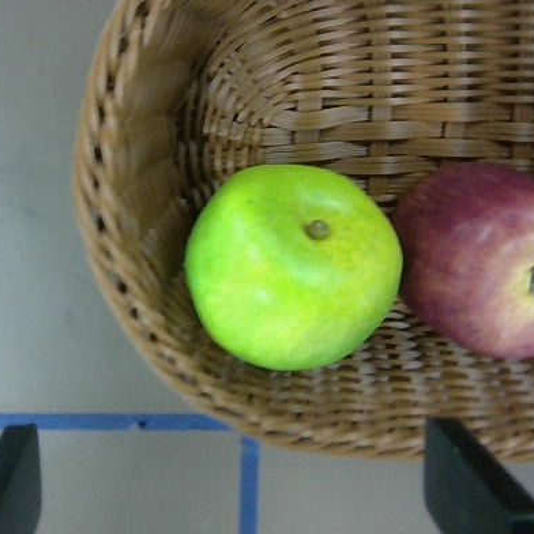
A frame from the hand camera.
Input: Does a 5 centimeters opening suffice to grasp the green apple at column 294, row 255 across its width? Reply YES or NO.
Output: NO
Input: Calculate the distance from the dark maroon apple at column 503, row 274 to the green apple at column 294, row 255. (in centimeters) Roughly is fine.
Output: 8 centimeters
